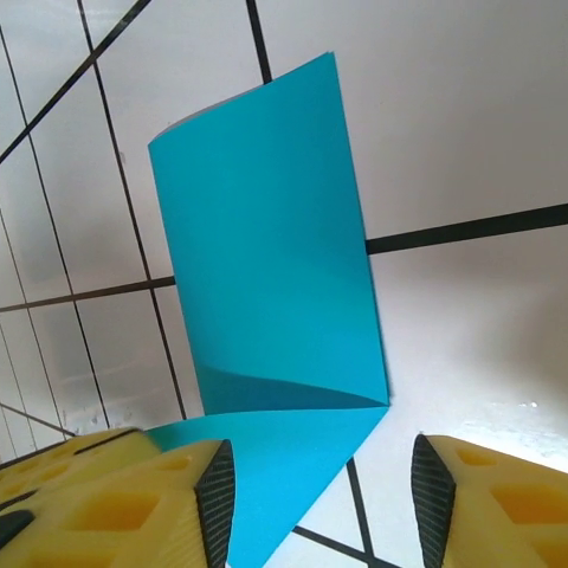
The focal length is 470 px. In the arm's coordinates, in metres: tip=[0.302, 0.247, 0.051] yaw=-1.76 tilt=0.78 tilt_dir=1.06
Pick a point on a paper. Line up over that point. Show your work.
Paper: at (255, 174)
Where the gripper would land: (428, 392)
Error right in the image ~ -0.061 m
Error up in the image ~ 0.056 m
Image right, in the arm's axes = (cos(yaw), sin(yaw)) = (cos(-1.76), sin(-1.76)) = (-0.188, -0.982)
Image up, in the arm's axes = (-sin(yaw), cos(yaw)) = (0.982, -0.188)
Move = error right * image right + error up * image up = -0.061 * (-0.188, -0.982) + 0.056 * (0.982, -0.188) = (0.066, 0.049) m
Goal = tip + move = (0.302, 0.247) + (0.066, 0.049) = (0.368, 0.296) m
Length of the move = sqrt(0.066**2 + 0.049**2) = 0.082 m
Lined up before the move (within 0.02 m)? 0.082 >= 0.02, so no
